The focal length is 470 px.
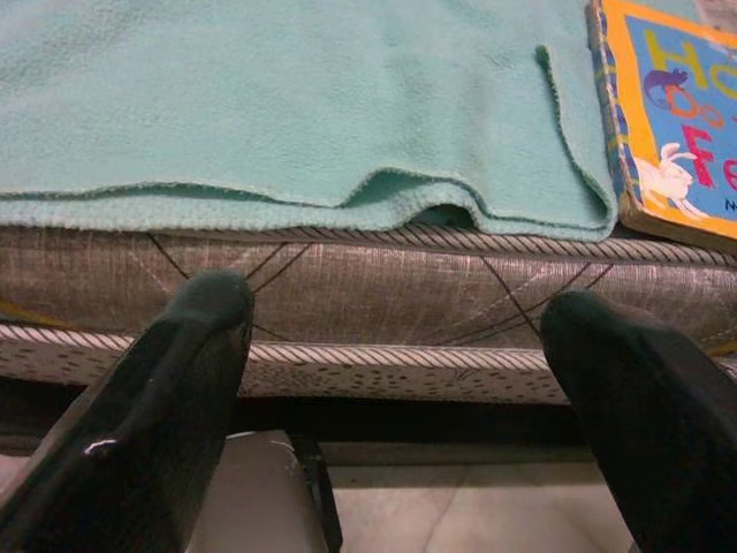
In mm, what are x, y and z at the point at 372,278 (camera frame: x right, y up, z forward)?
(1, -1, 210)

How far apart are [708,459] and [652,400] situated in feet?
0.034

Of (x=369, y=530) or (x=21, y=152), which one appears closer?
(x=21, y=152)

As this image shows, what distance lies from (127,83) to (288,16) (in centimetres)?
9.5

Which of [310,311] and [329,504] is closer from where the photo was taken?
[310,311]

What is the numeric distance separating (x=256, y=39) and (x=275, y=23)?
0.018 metres

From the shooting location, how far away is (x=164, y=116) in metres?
0.209

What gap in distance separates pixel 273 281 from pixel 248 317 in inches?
4.43

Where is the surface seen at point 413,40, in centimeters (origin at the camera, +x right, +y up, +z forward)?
(2.4, 13.3, 26.2)

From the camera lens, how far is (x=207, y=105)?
216mm

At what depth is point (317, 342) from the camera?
0.235 m

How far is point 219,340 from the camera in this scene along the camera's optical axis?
0.250 feet

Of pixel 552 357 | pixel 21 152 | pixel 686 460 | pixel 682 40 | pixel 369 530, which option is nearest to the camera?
pixel 686 460

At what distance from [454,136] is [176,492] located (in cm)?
20.0

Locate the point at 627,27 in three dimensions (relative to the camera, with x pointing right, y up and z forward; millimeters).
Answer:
(167, 162, 301)

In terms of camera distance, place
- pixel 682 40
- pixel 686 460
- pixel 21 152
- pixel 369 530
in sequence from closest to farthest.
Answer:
pixel 686 460, pixel 21 152, pixel 682 40, pixel 369 530

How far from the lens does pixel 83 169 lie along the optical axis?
190mm

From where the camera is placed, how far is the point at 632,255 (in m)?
0.226

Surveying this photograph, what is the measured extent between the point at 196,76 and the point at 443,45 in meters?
0.137

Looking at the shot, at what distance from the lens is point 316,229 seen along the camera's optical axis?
19.8 cm

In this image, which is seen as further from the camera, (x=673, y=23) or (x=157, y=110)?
(x=673, y=23)

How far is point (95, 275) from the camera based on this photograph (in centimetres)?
19.5

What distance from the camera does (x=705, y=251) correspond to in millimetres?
236
